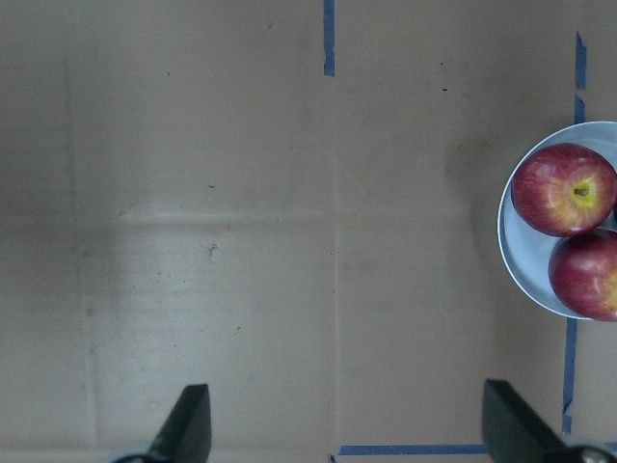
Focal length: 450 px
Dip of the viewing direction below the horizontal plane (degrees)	84
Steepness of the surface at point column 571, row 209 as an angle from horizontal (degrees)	3
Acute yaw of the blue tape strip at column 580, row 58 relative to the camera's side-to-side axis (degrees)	87
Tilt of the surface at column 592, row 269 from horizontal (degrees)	42
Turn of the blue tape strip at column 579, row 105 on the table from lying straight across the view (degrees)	87
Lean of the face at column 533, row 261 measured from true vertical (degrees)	89
